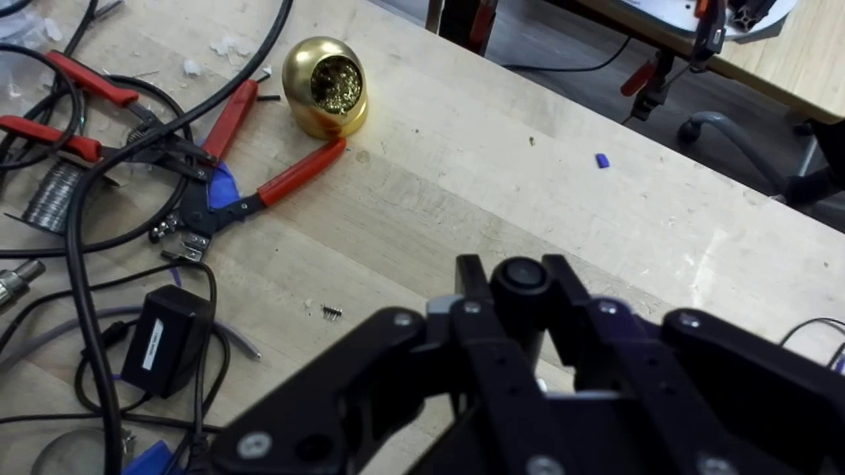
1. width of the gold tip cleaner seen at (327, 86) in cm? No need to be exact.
7
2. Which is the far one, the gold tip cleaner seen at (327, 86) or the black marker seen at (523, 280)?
gold tip cleaner
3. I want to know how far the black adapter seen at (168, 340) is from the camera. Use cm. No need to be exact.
33
